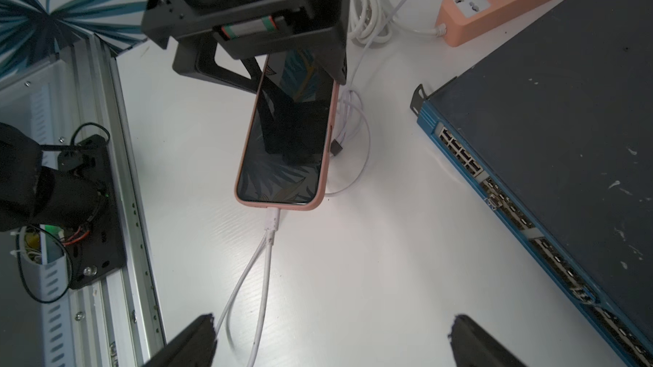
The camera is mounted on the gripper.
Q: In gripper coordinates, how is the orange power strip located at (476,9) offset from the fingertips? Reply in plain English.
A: Go 178 mm to the right, 139 mm up and 306 mm forward.
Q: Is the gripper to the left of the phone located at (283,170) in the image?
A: Nope.
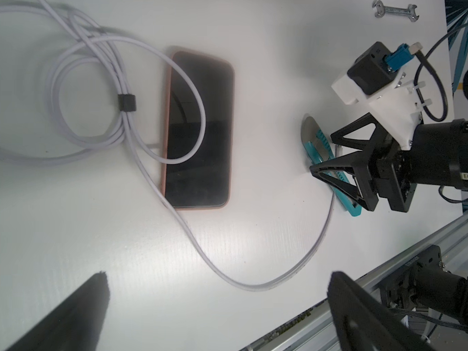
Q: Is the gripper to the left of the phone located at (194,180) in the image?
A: Nope.
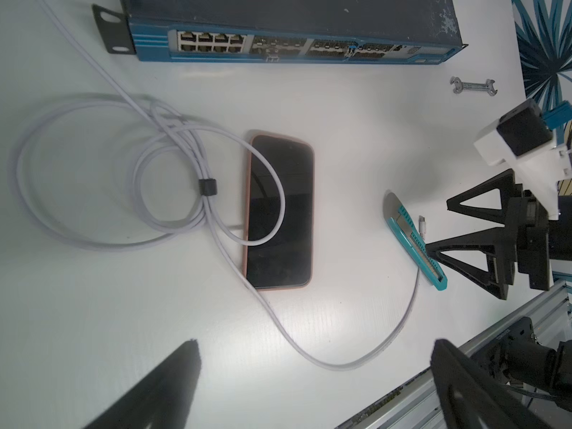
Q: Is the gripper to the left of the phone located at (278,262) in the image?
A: Nope.
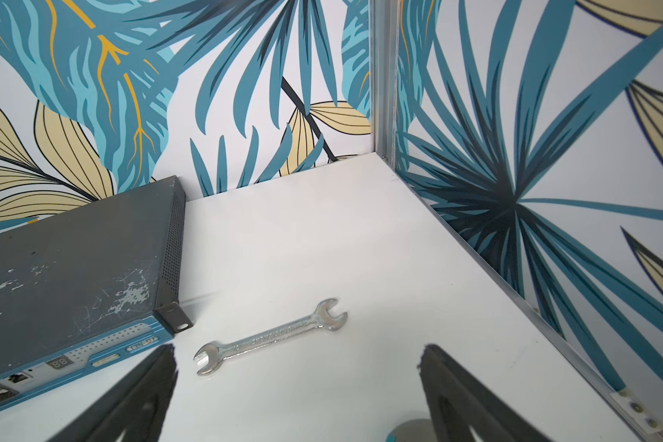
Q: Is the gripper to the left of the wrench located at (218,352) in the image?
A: Nope.
